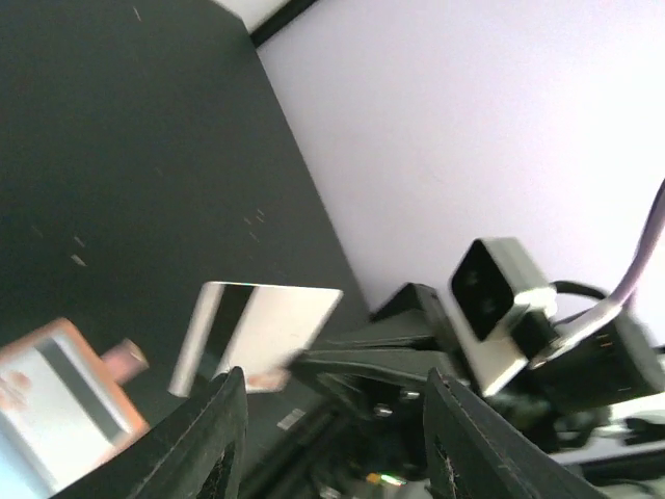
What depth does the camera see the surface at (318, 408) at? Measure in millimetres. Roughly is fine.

522 mm

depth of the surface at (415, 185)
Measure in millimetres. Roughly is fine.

774 mm

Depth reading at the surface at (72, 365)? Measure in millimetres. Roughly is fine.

288 mm

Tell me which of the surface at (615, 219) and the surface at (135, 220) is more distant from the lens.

the surface at (615, 219)

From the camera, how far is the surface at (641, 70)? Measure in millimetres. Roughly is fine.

606 mm

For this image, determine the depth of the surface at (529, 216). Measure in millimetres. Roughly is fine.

697 mm

